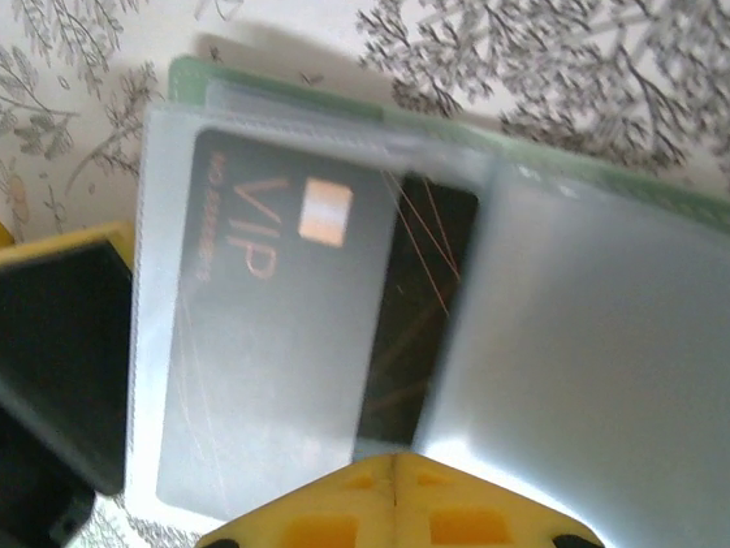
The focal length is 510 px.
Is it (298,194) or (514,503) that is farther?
(298,194)

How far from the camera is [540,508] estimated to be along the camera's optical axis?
68mm

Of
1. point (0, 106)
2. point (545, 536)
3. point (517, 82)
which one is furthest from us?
point (0, 106)

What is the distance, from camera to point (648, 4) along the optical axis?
0.251 feet

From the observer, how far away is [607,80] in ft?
0.27

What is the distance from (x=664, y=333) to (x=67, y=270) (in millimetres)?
113

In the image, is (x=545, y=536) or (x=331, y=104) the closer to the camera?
(x=545, y=536)

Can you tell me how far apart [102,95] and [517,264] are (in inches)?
5.40

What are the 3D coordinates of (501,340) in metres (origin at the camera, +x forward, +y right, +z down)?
(0.090, 0.025, 0.012)

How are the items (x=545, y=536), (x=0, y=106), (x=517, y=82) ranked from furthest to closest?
(x=0, y=106) → (x=517, y=82) → (x=545, y=536)

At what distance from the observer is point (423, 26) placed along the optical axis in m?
0.10

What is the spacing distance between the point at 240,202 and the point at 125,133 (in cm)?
7.4

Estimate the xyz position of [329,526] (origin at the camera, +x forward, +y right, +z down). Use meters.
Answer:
(0.071, -0.005, 0.036)

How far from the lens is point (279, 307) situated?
0.10 m

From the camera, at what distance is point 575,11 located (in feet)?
0.27

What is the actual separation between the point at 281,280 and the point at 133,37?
9.1 cm

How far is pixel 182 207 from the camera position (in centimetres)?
11.0

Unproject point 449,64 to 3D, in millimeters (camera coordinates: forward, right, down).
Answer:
(96, 16, -39)

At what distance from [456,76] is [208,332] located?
7.4 centimetres

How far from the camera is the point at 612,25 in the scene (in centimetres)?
8.0

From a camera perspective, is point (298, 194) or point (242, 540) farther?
point (298, 194)

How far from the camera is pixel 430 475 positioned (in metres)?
0.08

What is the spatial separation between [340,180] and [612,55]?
0.05 metres
